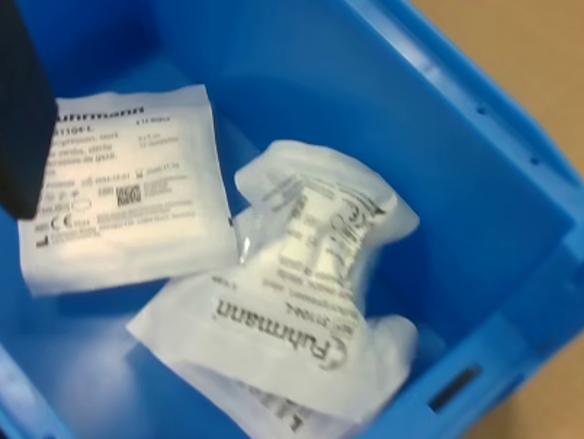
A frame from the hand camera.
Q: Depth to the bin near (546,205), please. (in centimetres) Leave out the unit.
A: 23.7
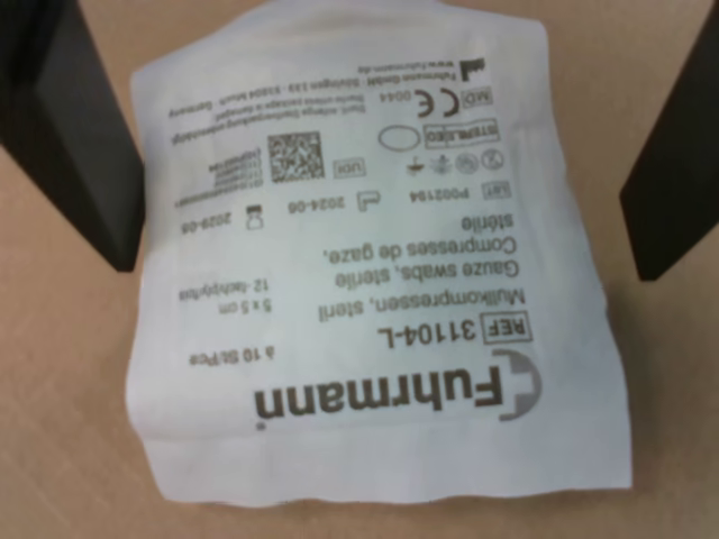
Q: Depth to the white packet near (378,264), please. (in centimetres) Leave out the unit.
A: 9.9
